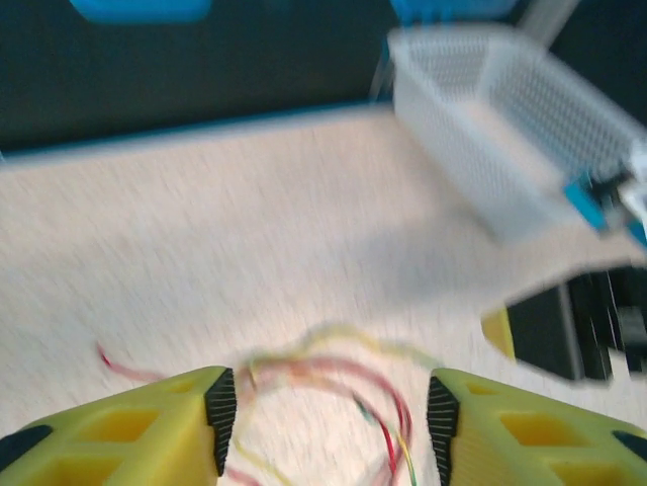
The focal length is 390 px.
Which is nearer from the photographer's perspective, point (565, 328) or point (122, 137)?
point (565, 328)

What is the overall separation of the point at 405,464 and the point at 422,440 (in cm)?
2.5

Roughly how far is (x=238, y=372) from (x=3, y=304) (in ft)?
0.687

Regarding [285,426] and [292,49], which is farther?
[292,49]

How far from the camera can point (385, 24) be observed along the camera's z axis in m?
0.537

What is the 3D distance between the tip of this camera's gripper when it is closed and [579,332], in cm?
19.0

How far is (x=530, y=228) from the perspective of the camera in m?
0.446

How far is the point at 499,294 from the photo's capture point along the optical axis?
0.446 m

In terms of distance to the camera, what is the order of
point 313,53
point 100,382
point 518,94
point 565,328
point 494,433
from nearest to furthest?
1. point 494,433
2. point 565,328
3. point 100,382
4. point 313,53
5. point 518,94

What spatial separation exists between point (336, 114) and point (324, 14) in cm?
13.8

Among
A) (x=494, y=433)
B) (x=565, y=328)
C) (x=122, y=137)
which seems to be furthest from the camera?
(x=122, y=137)

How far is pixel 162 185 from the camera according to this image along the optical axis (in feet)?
1.456

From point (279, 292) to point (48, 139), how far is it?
32.7 cm

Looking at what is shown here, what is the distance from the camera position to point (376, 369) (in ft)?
1.200

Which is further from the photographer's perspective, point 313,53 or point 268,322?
point 313,53

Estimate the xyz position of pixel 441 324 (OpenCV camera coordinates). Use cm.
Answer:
(12.2, 8.5, 40.8)

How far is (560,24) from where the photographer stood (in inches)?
24.62

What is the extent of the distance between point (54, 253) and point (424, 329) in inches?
14.50

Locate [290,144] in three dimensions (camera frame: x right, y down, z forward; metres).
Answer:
(-0.044, -0.131, 0.526)

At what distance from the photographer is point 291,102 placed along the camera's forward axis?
0.572 m

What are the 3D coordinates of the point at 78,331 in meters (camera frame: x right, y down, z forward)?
(-0.210, 0.076, 0.334)

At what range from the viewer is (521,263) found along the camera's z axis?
48.0 cm

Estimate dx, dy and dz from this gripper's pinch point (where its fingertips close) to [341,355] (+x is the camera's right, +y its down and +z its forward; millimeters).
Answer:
(15, 71, 274)

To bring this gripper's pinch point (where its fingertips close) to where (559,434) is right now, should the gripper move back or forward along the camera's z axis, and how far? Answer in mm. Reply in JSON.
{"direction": "back", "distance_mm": 26}

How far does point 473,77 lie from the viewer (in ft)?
2.153

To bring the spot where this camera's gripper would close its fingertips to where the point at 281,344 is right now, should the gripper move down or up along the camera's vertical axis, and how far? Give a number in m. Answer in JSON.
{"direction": "down", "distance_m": 0.060}

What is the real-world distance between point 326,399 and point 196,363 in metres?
0.116
